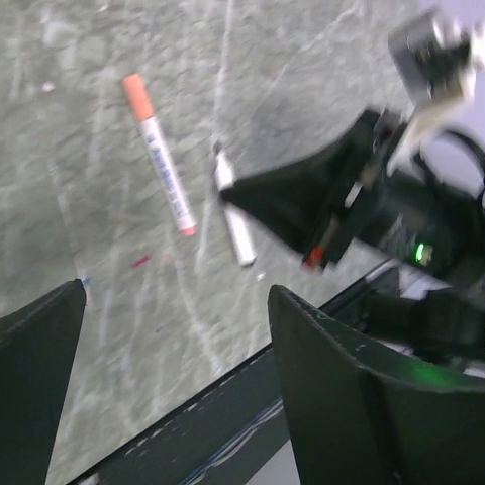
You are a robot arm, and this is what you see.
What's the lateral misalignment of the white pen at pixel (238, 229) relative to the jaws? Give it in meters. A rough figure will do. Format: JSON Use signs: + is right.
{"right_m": 0.05}
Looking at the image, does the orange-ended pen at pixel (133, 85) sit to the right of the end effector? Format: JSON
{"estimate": false}
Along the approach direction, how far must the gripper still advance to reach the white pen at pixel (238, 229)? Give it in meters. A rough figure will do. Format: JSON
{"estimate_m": 0.16}
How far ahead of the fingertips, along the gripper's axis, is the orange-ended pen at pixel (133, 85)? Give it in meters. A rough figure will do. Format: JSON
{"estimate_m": 0.17}
